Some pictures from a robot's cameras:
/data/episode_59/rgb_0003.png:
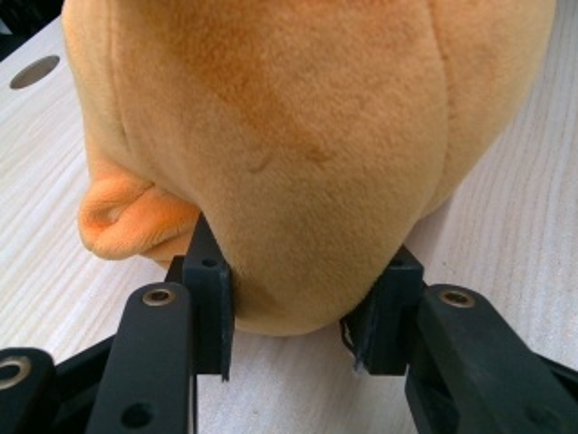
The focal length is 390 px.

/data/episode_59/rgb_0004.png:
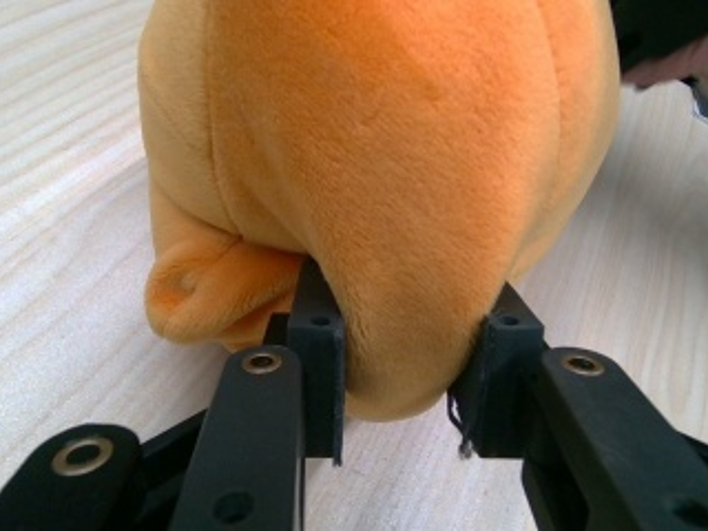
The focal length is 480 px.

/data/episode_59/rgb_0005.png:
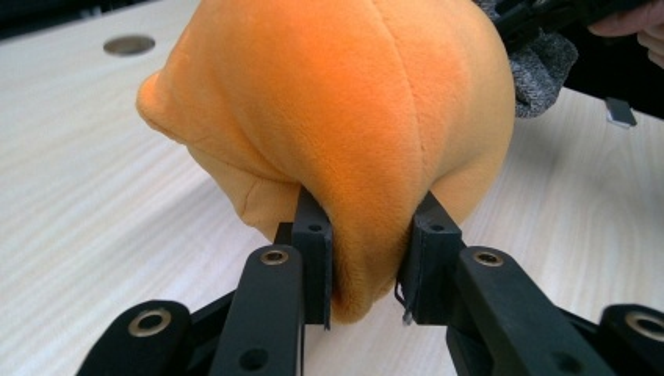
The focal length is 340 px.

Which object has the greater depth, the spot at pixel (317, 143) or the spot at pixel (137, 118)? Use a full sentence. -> Between the spot at pixel (137, 118) and the spot at pixel (317, 143), the one that lies farther from the camera is the spot at pixel (137, 118).
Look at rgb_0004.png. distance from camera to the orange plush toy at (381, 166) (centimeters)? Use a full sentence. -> The orange plush toy at (381, 166) is at a depth of 7.1 cm.
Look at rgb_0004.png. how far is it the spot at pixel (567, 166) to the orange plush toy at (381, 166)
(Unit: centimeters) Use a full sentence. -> The segment joining the spot at pixel (567, 166) and the orange plush toy at (381, 166) has a length of 3.6 cm.
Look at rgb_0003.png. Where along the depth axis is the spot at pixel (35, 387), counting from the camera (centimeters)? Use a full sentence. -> Along the camera's viewing axis, the spot at pixel (35, 387) is 5.0 cm out.
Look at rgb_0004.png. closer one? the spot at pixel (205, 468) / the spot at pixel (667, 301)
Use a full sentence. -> Comparing how far the spot at pixel (205, 468) and the spot at pixel (667, 301) are from the camera, the nearer is the spot at pixel (205, 468).
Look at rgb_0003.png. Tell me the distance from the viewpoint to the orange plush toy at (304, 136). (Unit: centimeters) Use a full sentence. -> From the lens, the orange plush toy at (304, 136) is about 6.8 cm away.
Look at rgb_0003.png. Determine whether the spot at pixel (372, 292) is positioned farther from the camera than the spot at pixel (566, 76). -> No
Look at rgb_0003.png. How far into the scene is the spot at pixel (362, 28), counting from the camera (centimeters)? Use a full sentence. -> The camera sees the spot at pixel (362, 28) at a depth of 6.6 cm.
